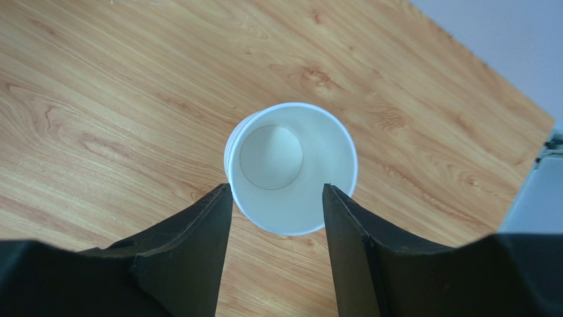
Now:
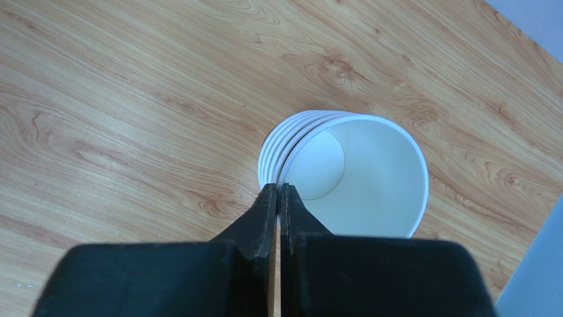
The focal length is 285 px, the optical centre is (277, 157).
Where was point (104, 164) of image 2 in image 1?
[107, 154]
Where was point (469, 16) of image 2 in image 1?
[429, 39]
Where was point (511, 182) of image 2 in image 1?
[471, 184]
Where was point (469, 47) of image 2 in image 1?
[429, 64]
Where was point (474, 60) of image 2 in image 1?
[434, 75]
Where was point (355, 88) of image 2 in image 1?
[332, 96]
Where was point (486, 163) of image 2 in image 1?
[448, 165]
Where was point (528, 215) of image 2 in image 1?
[488, 214]
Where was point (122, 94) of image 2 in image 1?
[127, 93]
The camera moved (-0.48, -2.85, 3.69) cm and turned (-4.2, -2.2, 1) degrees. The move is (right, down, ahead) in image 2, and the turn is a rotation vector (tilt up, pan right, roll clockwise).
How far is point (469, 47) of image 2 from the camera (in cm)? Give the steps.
In image 1: (429, 64)
Lens distortion: small
Without the rotation = (429, 64) rotated by (4.2, 2.2, -1) degrees = (446, 35)
Disparity in x = 446 − 469 = -23 px
Pixels from centre = 446 − 277 = 169 px
Depth = (focal length × move right − pixels from centre × move ahead) ÷ disparity = (285 × (-0.48) − 169 × 3.69) ÷ (-23) = (-136.8 − 623.61) ÷ (-23) = -760.41 ÷ (-23) = 33.1 cm
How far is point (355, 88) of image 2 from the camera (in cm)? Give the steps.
In image 1: (332, 96)
Lens distortion: small
Without the rotation = (332, 96) rotated by (4.2, 2.2, -1) degrees = (343, 72)
Disparity in y = 72 − 88 = -16 px
Pixels from centre = 72 − 157 = -85 px
Depth = (focal length × move down − pixels from centre × move ahead) ÷ disparity = (285 × (-2.85) − (-85) × 3.69) ÷ (-16) = (-812.25 − (-313.65)) ÷ (-16) = -498.6 ÷ (-16) = 31.2 cm
